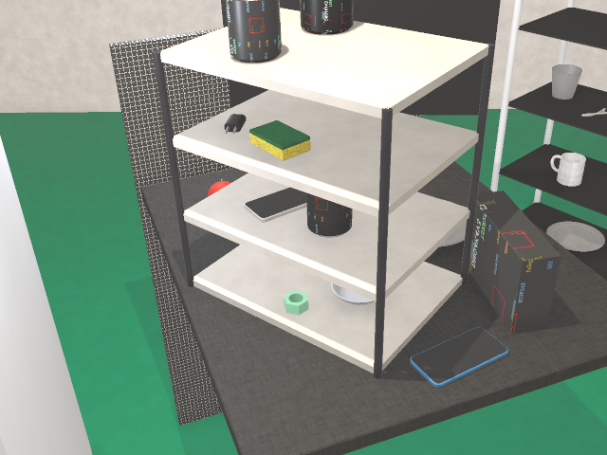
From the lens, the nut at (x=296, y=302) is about 118.1 cm away.
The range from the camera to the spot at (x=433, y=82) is 92.0 cm.
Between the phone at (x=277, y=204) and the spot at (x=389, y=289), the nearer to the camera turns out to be the spot at (x=389, y=289).
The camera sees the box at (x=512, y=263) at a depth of 110.7 cm.
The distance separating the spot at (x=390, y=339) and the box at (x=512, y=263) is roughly 23.0 cm.
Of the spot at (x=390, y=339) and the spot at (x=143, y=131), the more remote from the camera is the spot at (x=143, y=131).
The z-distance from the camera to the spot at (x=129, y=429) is 205.1 cm.
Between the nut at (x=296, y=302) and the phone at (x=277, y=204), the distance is 17.4 cm.
